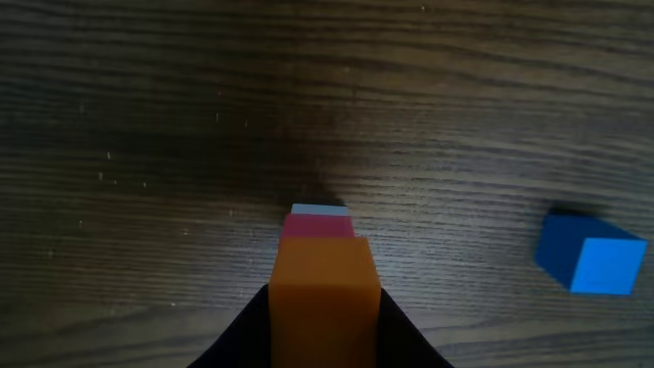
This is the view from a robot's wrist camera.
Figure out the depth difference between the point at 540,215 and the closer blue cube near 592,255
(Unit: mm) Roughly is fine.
23 mm
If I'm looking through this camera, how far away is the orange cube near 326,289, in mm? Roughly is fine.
76 mm
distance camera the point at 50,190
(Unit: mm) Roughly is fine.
154 mm
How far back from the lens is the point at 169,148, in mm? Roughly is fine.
149 mm
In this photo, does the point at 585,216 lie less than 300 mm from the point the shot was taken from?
Yep
